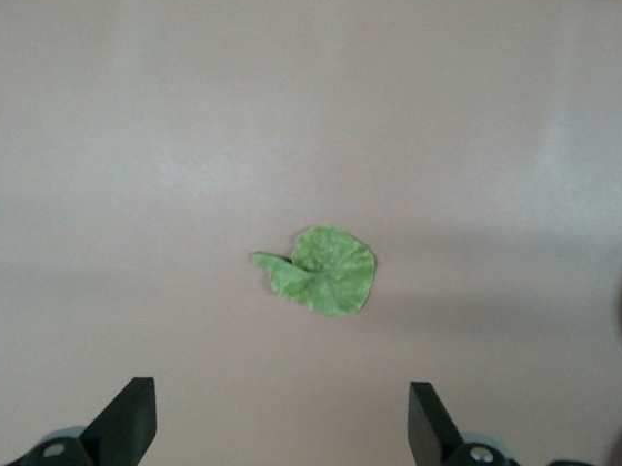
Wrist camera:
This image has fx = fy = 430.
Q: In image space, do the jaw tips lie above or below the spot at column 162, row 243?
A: The jaw tips appear below the spot at column 162, row 243 in the picture.
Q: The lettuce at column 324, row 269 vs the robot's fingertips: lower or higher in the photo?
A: The lettuce at column 324, row 269 is higher in the photo.
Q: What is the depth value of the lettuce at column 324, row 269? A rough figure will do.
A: The photo places the lettuce at column 324, row 269 at a depth of 52 centimetres.
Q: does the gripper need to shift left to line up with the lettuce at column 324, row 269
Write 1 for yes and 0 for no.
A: 0
